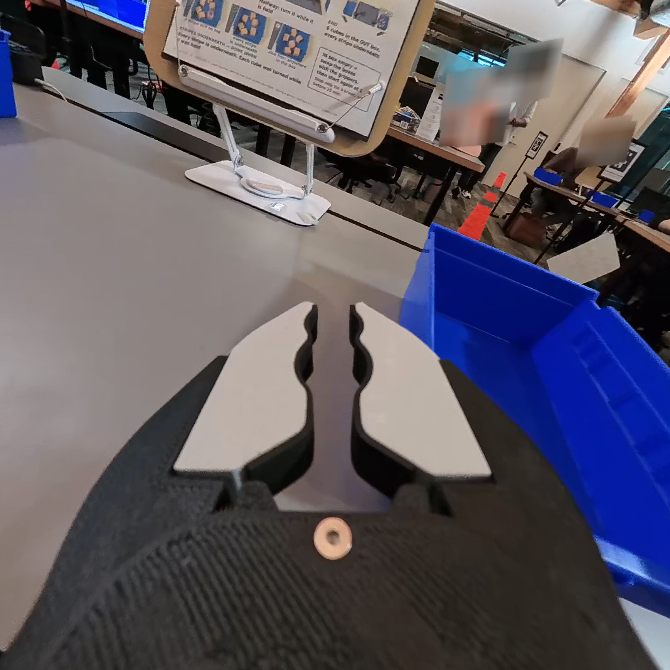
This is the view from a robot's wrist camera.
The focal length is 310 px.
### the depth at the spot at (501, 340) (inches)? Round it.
It's roughly 16 in from the lens.

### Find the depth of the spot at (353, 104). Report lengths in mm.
It's about 383 mm away.

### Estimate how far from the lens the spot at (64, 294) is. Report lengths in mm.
Around 250 mm.

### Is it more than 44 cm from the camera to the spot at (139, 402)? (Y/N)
N

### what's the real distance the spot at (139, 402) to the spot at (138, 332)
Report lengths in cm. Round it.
approx 7 cm

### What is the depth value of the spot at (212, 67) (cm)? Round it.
Its depth is about 38 cm.

